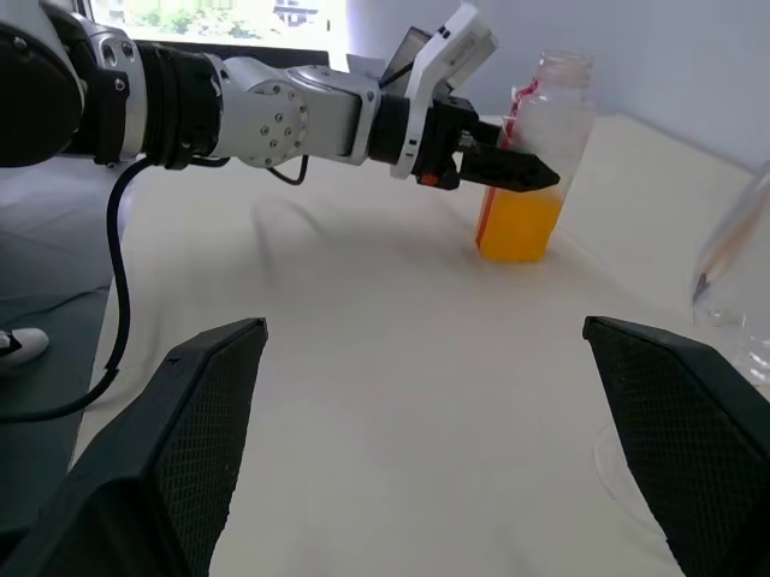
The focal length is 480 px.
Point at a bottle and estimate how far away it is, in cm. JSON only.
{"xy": [549, 123], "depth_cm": 32.4}
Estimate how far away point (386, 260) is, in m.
0.386
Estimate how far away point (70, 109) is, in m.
0.224
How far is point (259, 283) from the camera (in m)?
0.348
